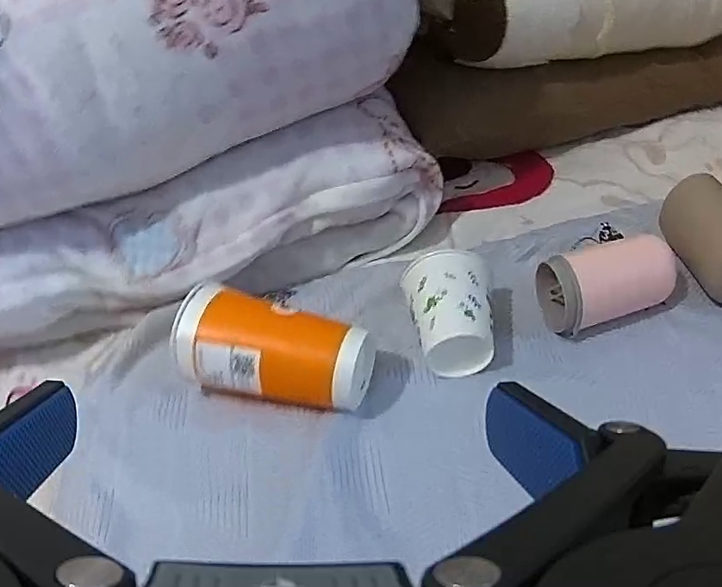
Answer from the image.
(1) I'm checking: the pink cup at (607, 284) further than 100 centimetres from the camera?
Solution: nope
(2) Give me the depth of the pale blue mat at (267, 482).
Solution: around 42.8 centimetres
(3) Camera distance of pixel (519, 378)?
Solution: around 47.7 centimetres
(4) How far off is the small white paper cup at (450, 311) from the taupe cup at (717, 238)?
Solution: around 24.2 centimetres
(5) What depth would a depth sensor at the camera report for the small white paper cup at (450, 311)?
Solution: around 46.2 centimetres
